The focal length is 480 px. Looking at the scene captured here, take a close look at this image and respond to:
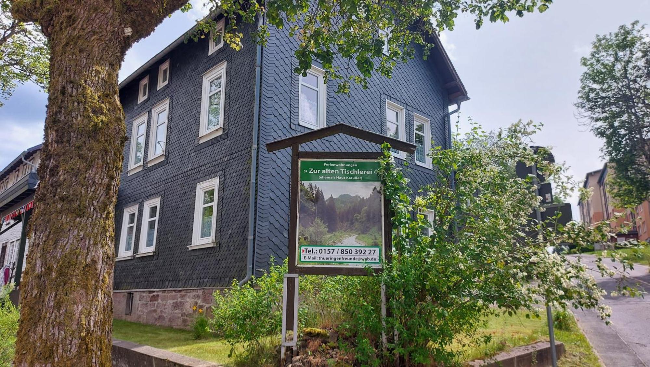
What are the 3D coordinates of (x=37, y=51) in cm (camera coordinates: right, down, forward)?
(-1039, -475, 1727)

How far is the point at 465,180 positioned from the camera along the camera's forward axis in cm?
573

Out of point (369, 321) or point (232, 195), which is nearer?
point (369, 321)

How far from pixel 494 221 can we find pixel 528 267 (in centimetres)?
61

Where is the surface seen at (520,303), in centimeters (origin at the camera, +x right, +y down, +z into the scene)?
(202, 124, 496)

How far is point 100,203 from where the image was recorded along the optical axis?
4266mm

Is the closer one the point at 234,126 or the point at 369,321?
the point at 369,321

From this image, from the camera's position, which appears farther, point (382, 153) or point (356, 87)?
point (356, 87)

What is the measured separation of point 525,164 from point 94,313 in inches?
207

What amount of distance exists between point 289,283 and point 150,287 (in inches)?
383

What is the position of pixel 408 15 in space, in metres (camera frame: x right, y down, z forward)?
(1.40, -2.83, 8.07)

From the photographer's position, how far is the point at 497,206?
18.4 feet

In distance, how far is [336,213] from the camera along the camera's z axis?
19.5ft

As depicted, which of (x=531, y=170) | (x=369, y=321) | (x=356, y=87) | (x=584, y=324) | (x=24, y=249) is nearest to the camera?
(x=369, y=321)

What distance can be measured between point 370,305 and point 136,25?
3990 mm

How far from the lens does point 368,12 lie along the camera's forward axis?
7598 millimetres

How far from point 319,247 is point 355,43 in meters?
3.61

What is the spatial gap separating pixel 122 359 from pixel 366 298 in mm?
4302

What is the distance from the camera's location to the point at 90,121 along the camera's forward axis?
436cm

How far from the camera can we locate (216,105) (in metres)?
13.5

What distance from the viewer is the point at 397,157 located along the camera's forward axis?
14180 millimetres

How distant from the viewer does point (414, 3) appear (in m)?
7.92

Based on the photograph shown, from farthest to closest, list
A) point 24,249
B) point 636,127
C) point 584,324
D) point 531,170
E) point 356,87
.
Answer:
point 636,127 > point 24,249 > point 356,87 > point 584,324 > point 531,170
